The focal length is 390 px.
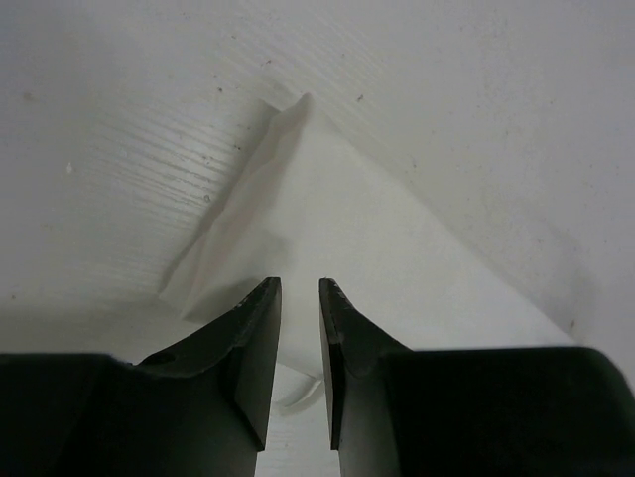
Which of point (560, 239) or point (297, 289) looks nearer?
point (297, 289)

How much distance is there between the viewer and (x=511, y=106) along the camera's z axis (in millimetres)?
292

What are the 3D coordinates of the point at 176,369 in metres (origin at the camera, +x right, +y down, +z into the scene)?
(-0.023, 0.021, 0.065)

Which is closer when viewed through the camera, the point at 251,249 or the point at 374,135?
the point at 251,249

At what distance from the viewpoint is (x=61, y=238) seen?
0.133 m

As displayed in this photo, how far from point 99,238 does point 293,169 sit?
77 mm

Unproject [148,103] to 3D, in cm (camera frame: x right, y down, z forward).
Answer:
(-6.1, -5.3, 14.6)

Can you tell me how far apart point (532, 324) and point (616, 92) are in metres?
0.281

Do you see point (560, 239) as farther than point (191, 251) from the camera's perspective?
Yes

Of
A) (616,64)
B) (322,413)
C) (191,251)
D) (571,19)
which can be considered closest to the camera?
(191,251)

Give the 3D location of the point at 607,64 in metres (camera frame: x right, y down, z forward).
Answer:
(0.304, -0.184, 0.392)

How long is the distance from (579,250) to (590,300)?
0.217 feet

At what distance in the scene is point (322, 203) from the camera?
17.3 cm

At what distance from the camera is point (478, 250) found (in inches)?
10.95

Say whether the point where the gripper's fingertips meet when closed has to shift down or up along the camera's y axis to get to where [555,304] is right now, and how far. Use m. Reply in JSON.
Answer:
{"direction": "down", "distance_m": 0.040}

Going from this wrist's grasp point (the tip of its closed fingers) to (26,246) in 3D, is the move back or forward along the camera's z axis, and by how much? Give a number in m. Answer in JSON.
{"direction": "back", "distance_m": 0.022}

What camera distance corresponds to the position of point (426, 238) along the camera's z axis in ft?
0.798

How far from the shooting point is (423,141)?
0.236 metres

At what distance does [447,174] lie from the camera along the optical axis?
0.826ft

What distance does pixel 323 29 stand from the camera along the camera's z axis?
189mm

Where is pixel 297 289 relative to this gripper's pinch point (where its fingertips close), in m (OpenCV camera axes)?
(-0.001, 0.003, 0.020)

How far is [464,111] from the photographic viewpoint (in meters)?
0.258

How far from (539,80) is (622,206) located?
9.27 inches

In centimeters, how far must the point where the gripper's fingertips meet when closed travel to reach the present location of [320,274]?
3.2

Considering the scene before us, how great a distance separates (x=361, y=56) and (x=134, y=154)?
0.129m

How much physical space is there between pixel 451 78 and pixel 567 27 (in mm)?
179

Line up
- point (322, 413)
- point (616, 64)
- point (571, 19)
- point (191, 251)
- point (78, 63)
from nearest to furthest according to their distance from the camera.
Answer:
point (78, 63), point (191, 251), point (322, 413), point (571, 19), point (616, 64)
